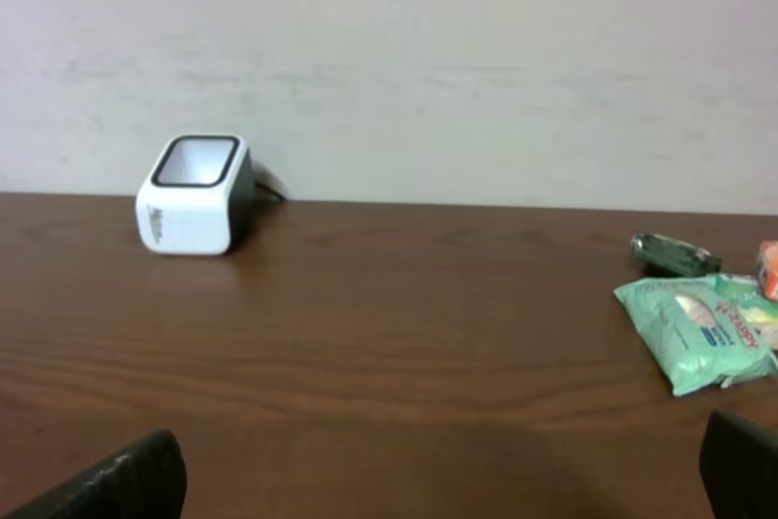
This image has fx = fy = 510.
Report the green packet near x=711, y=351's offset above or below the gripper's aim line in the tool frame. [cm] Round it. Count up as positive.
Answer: -12
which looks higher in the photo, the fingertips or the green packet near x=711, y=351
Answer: the green packet near x=711, y=351
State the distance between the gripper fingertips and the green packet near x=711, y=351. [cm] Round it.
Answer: 31
